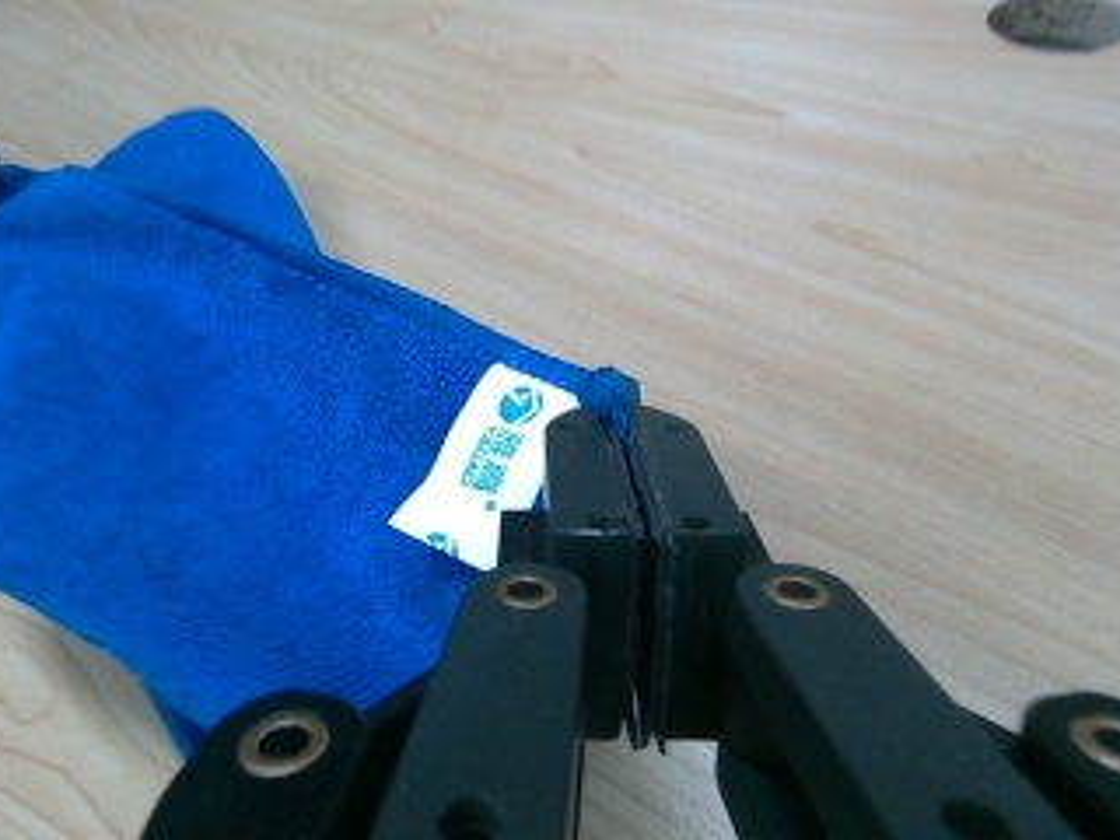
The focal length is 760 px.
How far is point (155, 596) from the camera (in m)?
0.169
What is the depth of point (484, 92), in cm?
30.8
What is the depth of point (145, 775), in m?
0.152
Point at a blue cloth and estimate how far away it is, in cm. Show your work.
Position in the image: (134, 400)
Endpoints: (22, 599), (299, 207)
Size in the image = sqrt((299 - 22)^2 + (599 - 207)^2) = 480 px
True size ≈ 13.1 cm
Depth = focal length * true size / size in the image = 760 * 13.1 / 480 = 20.7 cm
